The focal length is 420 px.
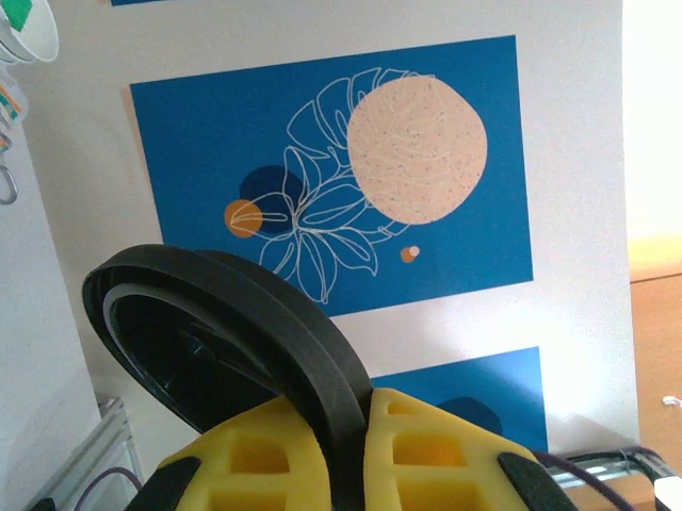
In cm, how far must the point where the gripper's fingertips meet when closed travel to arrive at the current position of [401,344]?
66.8

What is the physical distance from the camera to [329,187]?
27.01 inches

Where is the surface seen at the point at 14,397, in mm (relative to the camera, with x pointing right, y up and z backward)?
(-373, -163, -472)

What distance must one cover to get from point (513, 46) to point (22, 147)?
2.441ft

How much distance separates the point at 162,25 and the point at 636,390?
1060mm

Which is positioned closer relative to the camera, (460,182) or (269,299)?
(269,299)

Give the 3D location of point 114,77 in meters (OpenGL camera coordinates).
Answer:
(-0.343, 0.268, -0.626)

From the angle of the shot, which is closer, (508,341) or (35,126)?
(35,126)

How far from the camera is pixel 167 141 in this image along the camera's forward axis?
0.649 metres

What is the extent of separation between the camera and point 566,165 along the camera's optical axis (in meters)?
0.723

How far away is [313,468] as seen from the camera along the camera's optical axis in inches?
2.38

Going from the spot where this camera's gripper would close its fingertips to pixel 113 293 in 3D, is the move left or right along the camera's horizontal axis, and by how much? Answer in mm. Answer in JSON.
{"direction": "left", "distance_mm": 52}

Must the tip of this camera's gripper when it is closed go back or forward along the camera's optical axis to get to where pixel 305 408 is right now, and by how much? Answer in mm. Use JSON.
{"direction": "back", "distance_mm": 20}

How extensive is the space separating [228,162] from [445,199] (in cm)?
36.3

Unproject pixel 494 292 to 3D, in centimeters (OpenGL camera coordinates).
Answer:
(27.3, -6.7, -74.6)

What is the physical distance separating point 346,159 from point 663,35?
28.22 inches

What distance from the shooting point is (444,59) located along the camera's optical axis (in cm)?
67.2

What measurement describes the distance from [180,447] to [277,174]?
1.655 feet

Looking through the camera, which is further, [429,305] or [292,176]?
[429,305]

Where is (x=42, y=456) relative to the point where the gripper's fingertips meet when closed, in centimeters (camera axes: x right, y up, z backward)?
(-36.3, -20.8, -40.8)

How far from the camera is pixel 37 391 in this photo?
1.674 feet

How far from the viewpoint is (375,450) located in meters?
0.065

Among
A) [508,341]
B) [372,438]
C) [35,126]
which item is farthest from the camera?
[508,341]

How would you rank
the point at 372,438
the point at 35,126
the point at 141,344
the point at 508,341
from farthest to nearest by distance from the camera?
the point at 508,341
the point at 35,126
the point at 141,344
the point at 372,438

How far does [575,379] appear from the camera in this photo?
79.1cm

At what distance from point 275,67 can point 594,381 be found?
2.651 ft

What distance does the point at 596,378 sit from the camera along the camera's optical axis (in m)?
0.796
